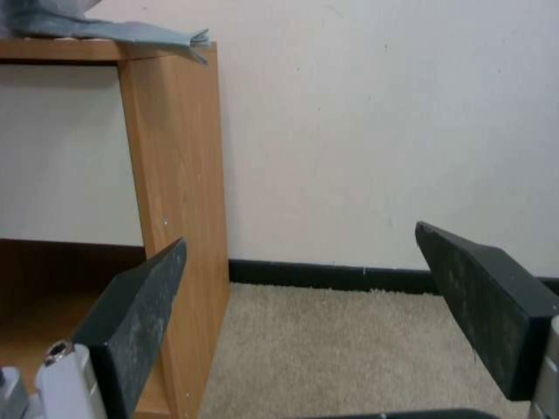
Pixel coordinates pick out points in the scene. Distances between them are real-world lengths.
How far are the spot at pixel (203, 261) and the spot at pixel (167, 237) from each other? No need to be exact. roughly 15 cm
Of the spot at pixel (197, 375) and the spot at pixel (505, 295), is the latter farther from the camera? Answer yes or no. no
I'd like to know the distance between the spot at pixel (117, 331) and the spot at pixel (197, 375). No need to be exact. 45 cm
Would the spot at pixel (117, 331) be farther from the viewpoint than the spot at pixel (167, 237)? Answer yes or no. no
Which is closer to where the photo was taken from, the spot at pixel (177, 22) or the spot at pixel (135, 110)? Closer: the spot at pixel (135, 110)
